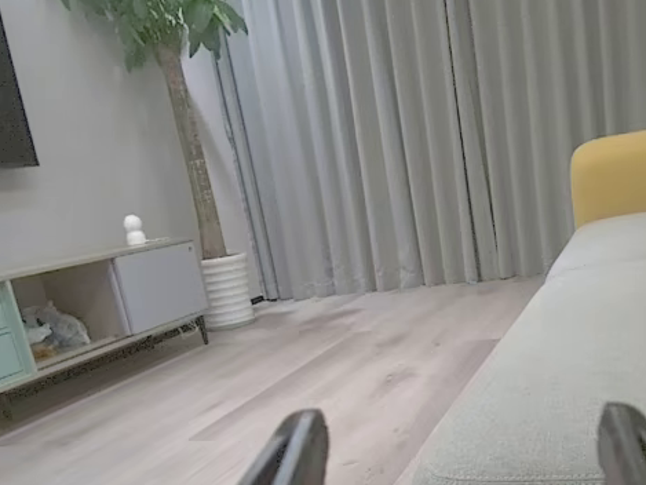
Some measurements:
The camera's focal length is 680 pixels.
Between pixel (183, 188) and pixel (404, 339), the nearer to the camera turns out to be pixel (404, 339).
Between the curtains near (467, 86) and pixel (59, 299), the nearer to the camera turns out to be pixel (59, 299).
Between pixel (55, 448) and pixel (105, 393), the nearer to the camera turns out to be pixel (55, 448).
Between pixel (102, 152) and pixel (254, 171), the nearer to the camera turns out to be pixel (102, 152).
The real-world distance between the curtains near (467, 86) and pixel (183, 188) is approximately 1.58m.
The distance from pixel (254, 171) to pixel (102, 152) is 1.05m.
